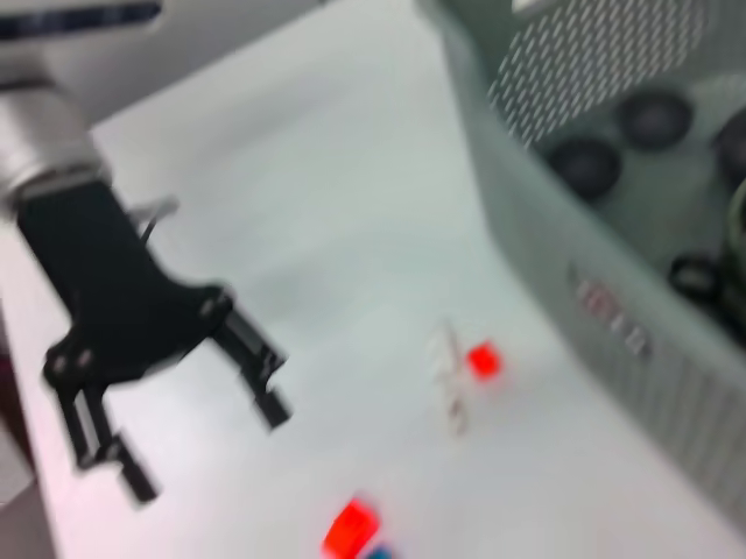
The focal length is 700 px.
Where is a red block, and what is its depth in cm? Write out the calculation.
Position in the image: (485, 361)
Endpoints: (478, 346), (493, 377)
Size in the image = sqrt((493 - 478)^2 + (377 - 346)^2) = 34 px
Actual size ≈ 2.1 cm
Depth = focal length * actual size / size in the image = 700 * 2.1 / 34 = 43.2 cm
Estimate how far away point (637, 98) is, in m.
0.49
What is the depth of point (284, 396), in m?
0.45
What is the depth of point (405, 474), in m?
0.40
